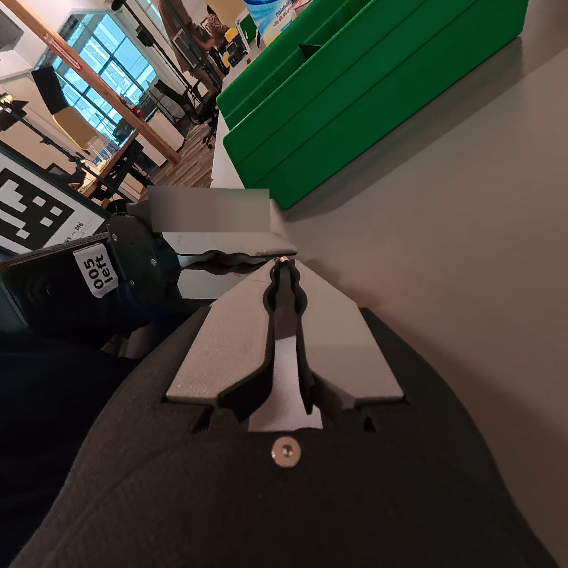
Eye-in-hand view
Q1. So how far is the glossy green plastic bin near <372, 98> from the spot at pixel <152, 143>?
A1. 5563 millimetres

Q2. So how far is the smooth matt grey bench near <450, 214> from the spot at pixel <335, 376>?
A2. 162 millimetres

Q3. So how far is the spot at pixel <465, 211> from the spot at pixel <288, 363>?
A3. 163 millimetres

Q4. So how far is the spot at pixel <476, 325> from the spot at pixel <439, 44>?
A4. 239 millimetres

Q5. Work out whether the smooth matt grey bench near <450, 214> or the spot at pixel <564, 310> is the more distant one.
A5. The smooth matt grey bench near <450, 214>

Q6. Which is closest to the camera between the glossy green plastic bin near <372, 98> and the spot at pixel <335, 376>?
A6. The spot at pixel <335, 376>

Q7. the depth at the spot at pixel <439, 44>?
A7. 206 millimetres

